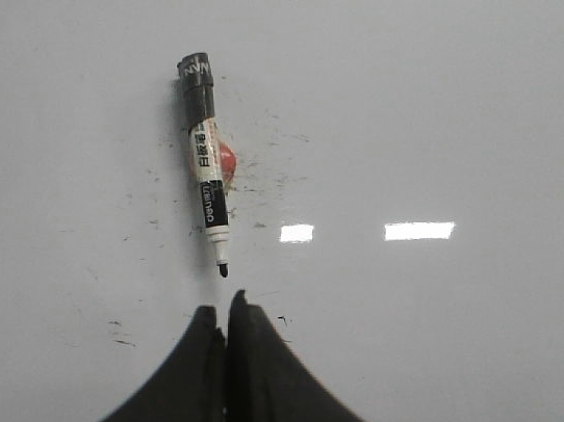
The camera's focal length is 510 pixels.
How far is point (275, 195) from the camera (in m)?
0.337
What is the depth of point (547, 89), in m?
0.342
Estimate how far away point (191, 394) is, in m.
0.080
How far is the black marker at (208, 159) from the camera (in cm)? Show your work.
Real size: about 13.7 cm
Opposite edges: (192, 55), (226, 274)
Size in pixels = sqrt((226 - 192)^2 + (274 - 55)^2) = 222 px
Depth = focal length * real size / size in pixels = 510 * 13.7 / 222 = 31.5 cm
